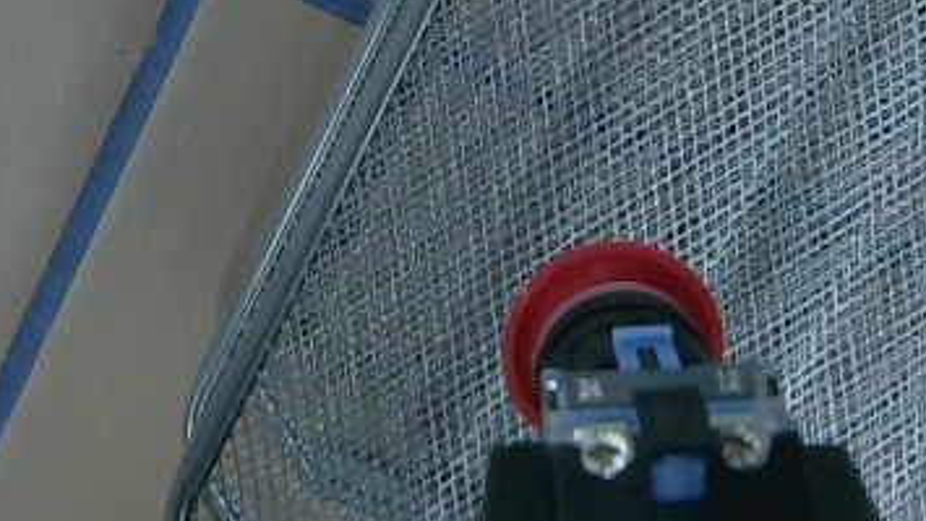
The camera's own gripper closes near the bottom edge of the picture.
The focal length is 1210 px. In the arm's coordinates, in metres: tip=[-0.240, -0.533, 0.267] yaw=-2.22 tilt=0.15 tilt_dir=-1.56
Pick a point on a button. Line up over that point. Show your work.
Button: at (606, 306)
Spot straight below the gripper: (668, 519)
Error right in the picture ~ -0.002 m
Error up in the picture ~ 0.020 m
Picture right, in the arm's axes = (cos(yaw), sin(yaw)) = (cos(-2.22), sin(-2.22)) = (-0.605, -0.797)
Picture up, in the arm's axes = (-sin(yaw), cos(yaw)) = (0.797, -0.605)
Move = error right * picture right + error up * picture up = -0.002 * (-0.605, -0.797) + 0.020 * (0.797, -0.605) = (0.017, -0.011) m
Goal = tip + move = (-0.240, -0.533) + (0.017, -0.011) = (-0.223, -0.544) m
Length of the move = sqrt(0.017**2 + (-0.011)**2) = 0.02025 m
Lined up before the move (within 0.02 m)? 0.02025 >= 0.02, so no
